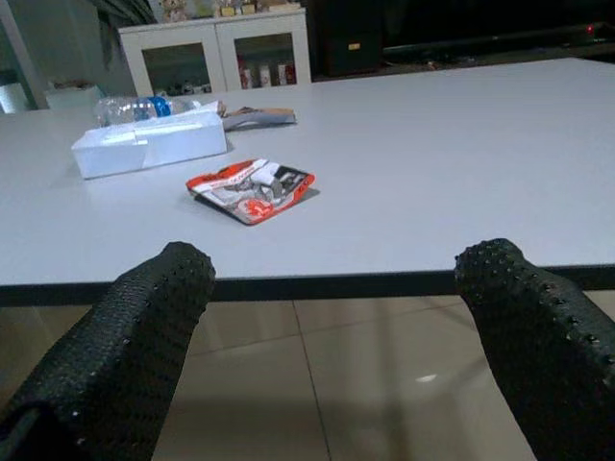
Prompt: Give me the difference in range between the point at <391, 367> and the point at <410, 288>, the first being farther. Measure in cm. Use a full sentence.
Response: With the point at <410, 288> set to zero depth, the point at <391, 367> sits at 82.9 centimeters.

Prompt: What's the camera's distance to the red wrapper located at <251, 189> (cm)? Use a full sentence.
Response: By my estimate, the red wrapper located at <251, 189> is 31.3 centimeters from the camera.

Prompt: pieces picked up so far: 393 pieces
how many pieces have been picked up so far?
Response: 393 pieces

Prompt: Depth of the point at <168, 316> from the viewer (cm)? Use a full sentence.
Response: The scene depth at the point at <168, 316> is 7.5 centimeters.

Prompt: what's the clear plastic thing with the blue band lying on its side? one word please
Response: bottle

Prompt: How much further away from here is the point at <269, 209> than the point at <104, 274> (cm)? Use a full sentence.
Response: Seen from the camera, the point at <269, 209> lies further off than the point at <104, 274> by about 5.2 centimeters.

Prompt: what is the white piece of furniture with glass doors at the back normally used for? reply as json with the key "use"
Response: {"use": "storing and displaying things"}

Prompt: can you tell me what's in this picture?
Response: two black textured gripper fingers are in front of a white table with a few items on it, and there's a white cabinet in the background.

